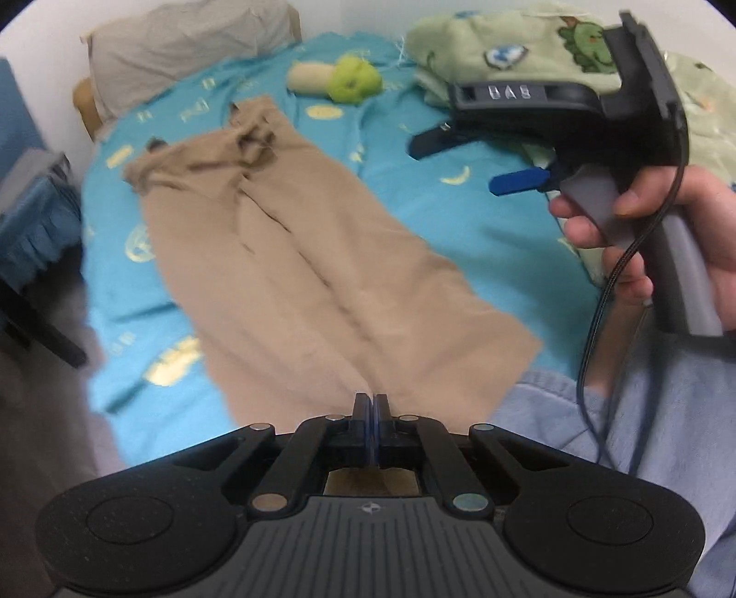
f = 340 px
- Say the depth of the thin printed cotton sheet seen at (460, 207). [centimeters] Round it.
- ~39cm
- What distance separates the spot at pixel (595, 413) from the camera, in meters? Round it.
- ~0.23m
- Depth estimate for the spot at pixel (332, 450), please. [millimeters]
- ~97mm
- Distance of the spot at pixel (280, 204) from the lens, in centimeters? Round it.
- ~36cm
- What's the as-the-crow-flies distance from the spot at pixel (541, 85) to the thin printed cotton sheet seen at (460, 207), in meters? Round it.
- ~0.26m
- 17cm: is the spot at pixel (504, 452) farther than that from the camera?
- No
